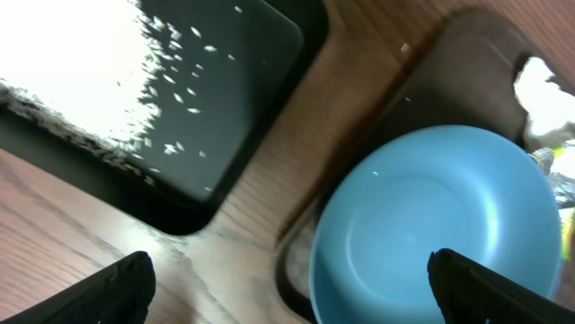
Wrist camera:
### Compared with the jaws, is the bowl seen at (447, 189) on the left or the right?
right

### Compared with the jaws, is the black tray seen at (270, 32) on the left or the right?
left

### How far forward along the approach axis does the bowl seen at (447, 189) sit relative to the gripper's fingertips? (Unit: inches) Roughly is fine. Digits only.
6

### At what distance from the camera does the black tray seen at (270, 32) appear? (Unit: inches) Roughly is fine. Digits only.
9

